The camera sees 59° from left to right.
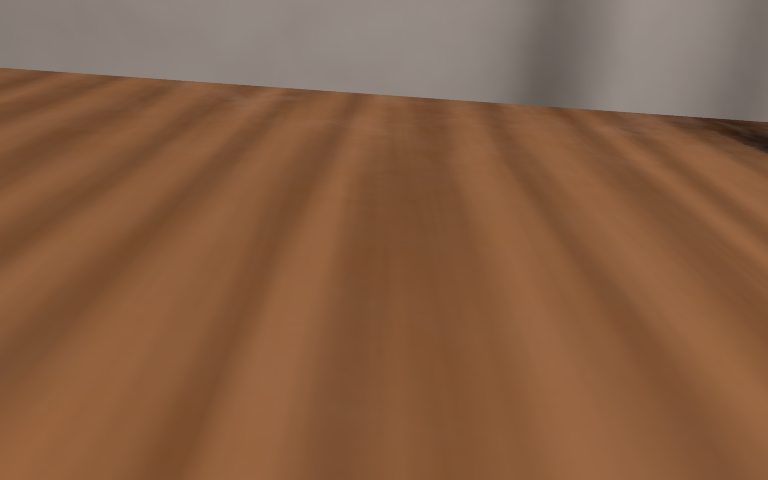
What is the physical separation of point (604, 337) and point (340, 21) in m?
0.836

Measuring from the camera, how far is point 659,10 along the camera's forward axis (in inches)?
37.49

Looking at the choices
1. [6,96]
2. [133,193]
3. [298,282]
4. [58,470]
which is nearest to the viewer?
[58,470]

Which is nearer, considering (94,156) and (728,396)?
(728,396)

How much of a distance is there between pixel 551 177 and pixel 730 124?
265 mm

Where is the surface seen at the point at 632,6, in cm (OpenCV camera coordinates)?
(34.8, -32.7, 95.0)

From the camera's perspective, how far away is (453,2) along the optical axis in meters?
0.945

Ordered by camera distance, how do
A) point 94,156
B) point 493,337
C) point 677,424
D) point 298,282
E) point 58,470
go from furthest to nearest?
point 94,156, point 298,282, point 493,337, point 677,424, point 58,470

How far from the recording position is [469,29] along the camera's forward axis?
95.9 centimetres

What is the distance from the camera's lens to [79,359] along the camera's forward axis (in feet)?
0.552

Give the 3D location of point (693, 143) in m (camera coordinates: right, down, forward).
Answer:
(0.209, -0.065, 0.457)

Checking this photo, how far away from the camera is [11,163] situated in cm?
31.0

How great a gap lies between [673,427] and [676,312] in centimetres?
6.6

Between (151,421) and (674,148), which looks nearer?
(151,421)

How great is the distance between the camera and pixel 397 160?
36.3 cm

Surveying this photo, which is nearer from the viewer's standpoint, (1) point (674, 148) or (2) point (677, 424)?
(2) point (677, 424)

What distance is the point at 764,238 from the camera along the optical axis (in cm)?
28.9

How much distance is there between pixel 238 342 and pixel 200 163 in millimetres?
171

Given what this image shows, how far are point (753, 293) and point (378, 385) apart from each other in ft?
0.483

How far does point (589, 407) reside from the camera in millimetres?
165

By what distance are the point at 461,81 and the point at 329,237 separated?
77.9cm

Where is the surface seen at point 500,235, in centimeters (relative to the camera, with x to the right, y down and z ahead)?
(4.6, -0.2, 26.9)

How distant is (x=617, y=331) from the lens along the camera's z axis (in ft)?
0.663
